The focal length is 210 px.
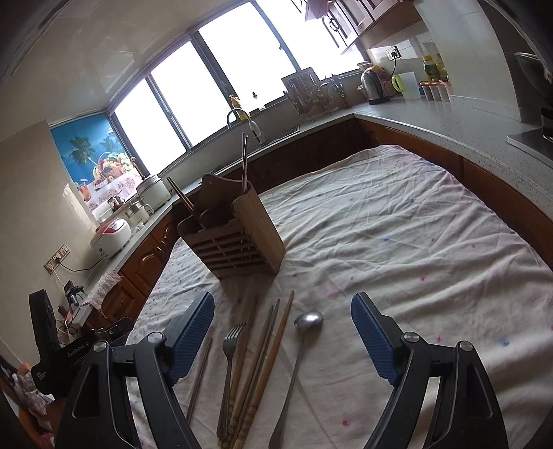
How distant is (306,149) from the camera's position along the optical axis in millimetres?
1214

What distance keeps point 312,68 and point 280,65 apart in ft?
1.161

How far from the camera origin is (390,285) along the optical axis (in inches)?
8.91

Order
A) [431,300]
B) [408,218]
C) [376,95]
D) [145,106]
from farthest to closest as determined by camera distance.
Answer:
1. [145,106]
2. [376,95]
3. [408,218]
4. [431,300]

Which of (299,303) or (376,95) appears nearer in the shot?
(299,303)

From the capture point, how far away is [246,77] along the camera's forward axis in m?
1.536

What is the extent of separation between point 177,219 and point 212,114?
110.7 centimetres

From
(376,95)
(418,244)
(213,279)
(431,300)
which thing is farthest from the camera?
(376,95)

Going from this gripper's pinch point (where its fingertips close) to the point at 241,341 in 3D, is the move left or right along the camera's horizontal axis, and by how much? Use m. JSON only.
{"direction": "left", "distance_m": 0.056}

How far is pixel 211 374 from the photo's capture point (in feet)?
0.771

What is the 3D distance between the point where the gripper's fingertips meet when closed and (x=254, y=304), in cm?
19.8

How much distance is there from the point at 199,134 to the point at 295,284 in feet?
6.939

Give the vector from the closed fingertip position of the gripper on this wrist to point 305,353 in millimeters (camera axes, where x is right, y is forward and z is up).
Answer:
(26, 83, -94)

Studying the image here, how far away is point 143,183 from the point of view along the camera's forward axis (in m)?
1.611

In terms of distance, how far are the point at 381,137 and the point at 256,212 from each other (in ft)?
2.625

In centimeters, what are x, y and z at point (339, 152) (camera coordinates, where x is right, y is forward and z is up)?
(35.6, 120.3, 51.7)

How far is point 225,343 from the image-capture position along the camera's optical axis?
25.6 centimetres

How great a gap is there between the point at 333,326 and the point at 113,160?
252.8cm

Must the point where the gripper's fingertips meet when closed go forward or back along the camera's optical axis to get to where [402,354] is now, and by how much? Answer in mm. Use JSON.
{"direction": "back", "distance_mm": 65}

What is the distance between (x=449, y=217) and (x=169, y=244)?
1.526 meters

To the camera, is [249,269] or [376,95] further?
[376,95]

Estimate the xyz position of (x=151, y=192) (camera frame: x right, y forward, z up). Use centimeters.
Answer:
(-116.7, 163.4, 40.5)

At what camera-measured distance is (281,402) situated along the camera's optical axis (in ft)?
0.567

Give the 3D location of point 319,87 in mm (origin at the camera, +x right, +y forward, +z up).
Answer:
(285, 1277, 1112)

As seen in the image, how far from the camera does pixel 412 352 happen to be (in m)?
0.061

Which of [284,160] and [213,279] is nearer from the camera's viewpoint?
[213,279]

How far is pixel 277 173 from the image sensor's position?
132.2cm
